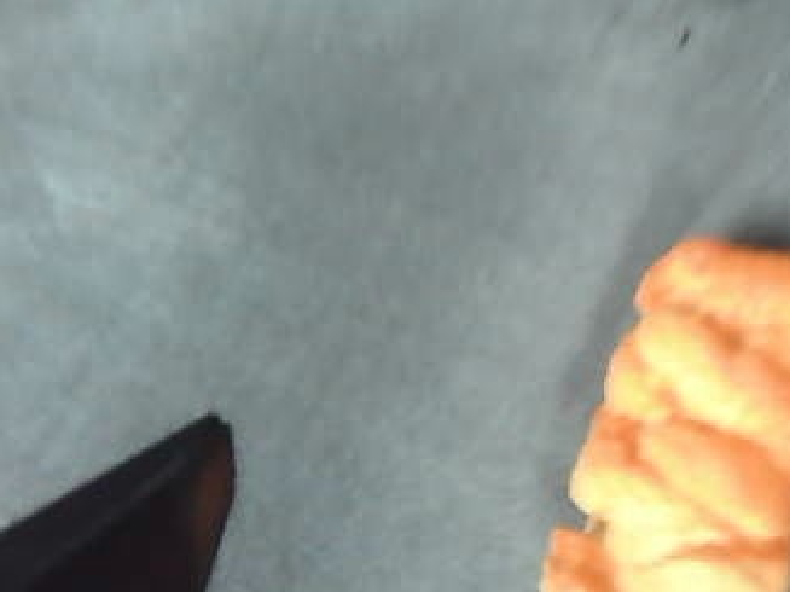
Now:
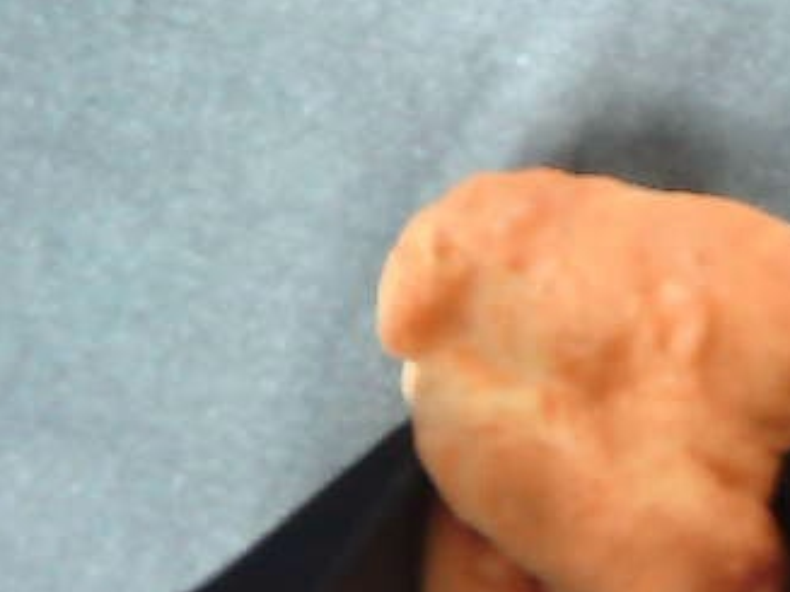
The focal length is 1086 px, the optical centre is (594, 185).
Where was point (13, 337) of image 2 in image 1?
[471, 311]
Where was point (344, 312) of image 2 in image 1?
[619, 313]
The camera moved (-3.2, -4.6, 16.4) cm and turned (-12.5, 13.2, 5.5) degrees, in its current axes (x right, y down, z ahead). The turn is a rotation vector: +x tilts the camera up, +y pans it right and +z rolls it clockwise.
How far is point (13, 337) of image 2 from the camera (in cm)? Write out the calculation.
Same point in image 1: (471, 311)
Lens distortion: small
Without the rotation = (471, 311) rotated by (12.5, -13.2, -5.5) degrees = (208, 97)
Parallax in y = 97 - 337 = -240 px
Pixels from centre = 97 - 185 = -88 px
Depth = (focal length * move down - pixels from centre * move ahead) / parallax = (1086 * (-4.6) - (-88) * 16.4) / (-240) = (-4995.6 - (-1443.2)) / (-240) = -3552.4 / (-240) = 14.8 cm
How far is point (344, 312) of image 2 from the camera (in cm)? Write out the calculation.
Same point in image 1: (619, 313)
Lens distortion: small
Without the rotation = (619, 313) rotated by (12.5, -13.2, -5.5) degrees = (366, 84)
Parallax in y = 84 - 312 = -228 px
Pixels from centre = 84 - 185 = -101 px
Depth = (focal length * move down - pixels from centre * move ahead) / parallax = (1086 * (-4.6) - (-101) * 16.4) / (-228) = (-4995.6 - (-1656.4)) / (-228) = -3339.2 / (-228) = 14.6 cm
